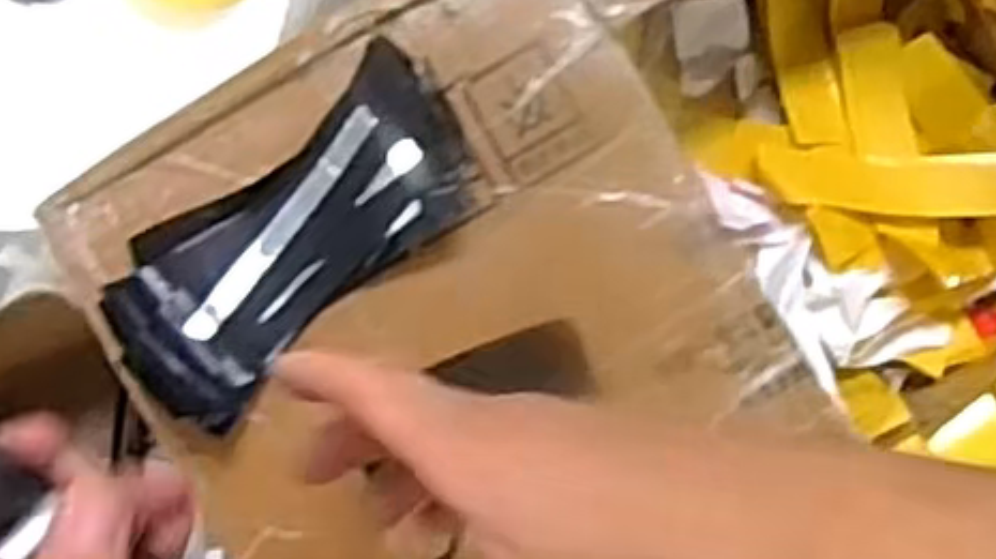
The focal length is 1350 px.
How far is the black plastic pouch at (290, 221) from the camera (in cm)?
56.6
